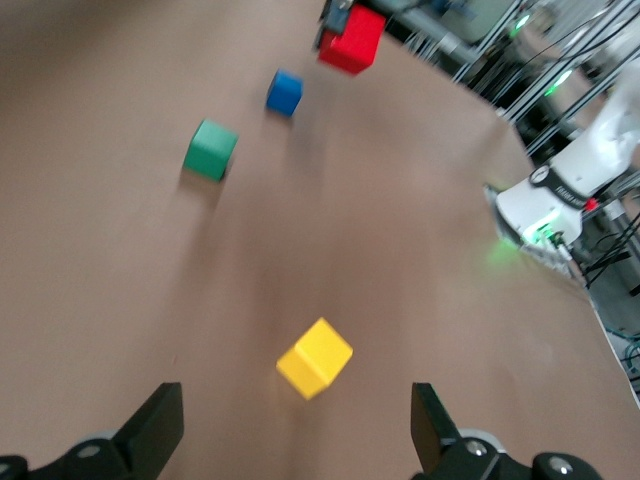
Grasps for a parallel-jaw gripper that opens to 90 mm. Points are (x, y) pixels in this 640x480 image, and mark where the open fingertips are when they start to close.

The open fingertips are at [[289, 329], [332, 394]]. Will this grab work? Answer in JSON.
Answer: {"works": true}

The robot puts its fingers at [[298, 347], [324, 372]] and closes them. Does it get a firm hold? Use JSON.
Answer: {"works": false, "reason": "too_narrow"}

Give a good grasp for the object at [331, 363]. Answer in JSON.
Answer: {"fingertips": [[287, 336], [336, 384]]}

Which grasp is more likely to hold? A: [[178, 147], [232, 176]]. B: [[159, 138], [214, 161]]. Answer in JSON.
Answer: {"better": "A", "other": "finger_hits_object"}

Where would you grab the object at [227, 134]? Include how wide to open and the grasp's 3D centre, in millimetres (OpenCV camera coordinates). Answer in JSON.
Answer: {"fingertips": [[182, 143], [234, 166]], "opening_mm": 71, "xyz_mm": [-148, -117, 504]}

